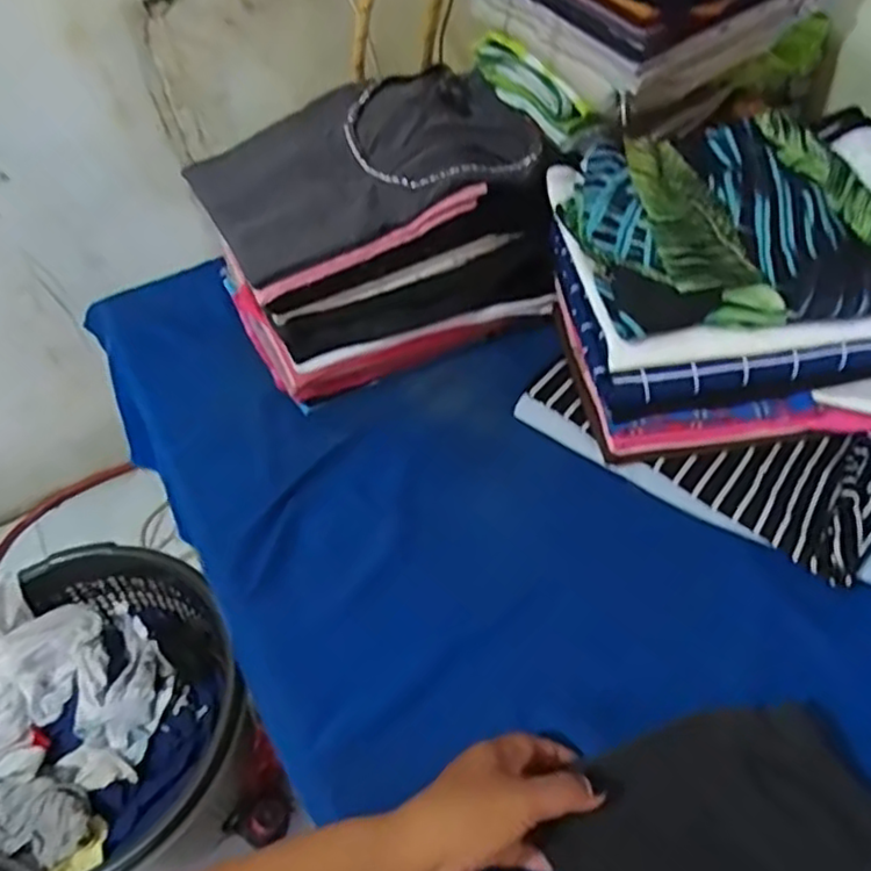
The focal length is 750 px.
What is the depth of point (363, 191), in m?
0.661
